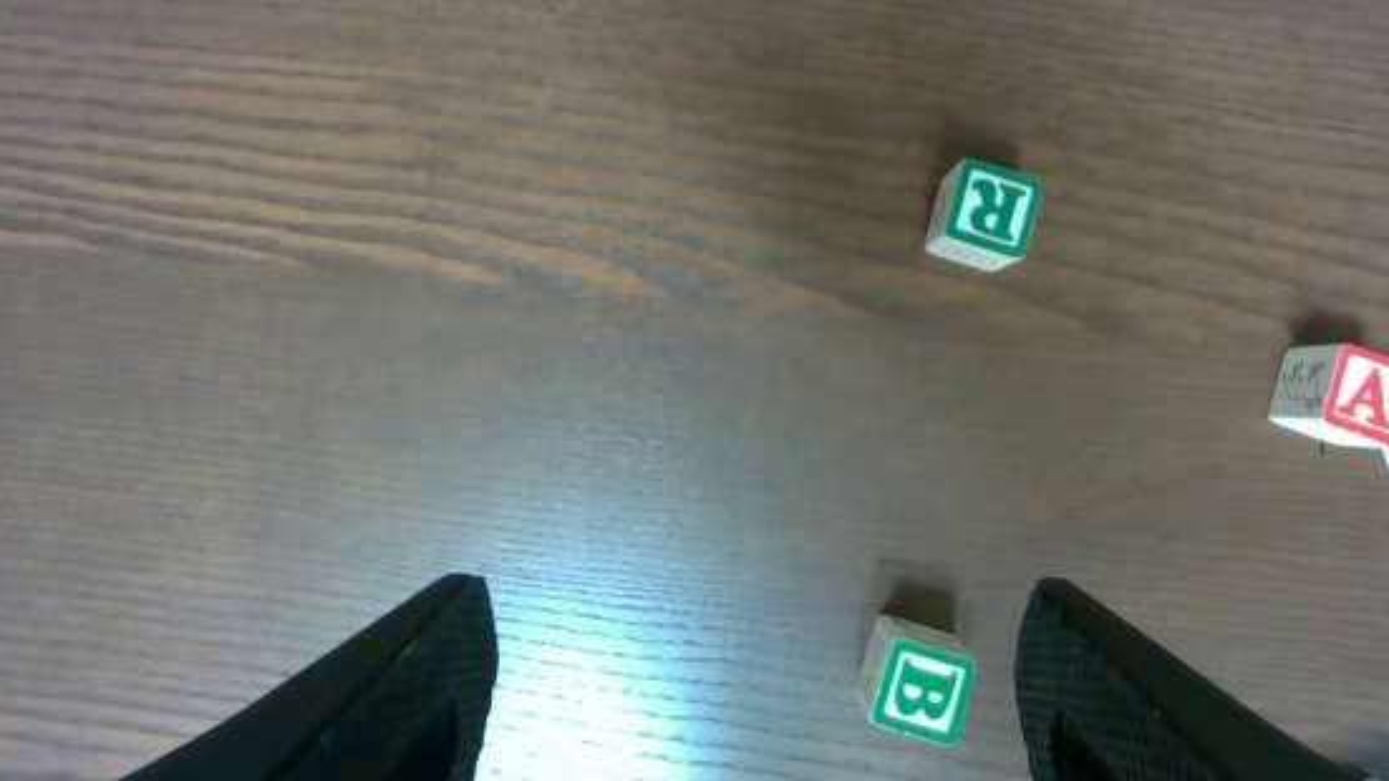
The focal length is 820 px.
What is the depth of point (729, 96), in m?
0.317
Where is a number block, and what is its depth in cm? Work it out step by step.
Location: (1344, 389)
Opposite edges: (1331, 441), (1358, 349)
Span in pixels = sqrt((1358 - 1331)^2 + (441 - 349)^2) = 96 px
True span: about 3.4 cm
Depth = focal length * true span / span in pixels = 820 * 3.4 / 96 = 29.0 cm
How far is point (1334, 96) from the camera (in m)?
0.324
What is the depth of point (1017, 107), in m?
0.320
